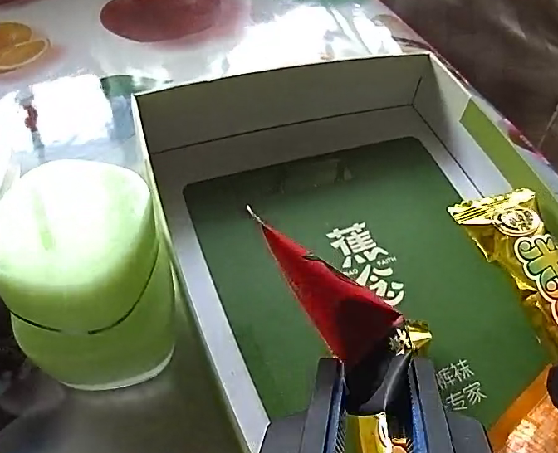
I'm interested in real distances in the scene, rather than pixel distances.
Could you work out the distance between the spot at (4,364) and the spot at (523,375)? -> ~7.8 in
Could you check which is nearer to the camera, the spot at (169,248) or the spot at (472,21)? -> the spot at (169,248)
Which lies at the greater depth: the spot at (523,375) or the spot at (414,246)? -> the spot at (414,246)
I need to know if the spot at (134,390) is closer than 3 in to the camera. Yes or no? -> no
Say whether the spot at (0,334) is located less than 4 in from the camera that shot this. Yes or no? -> no
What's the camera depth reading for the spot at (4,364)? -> ~6.6 in
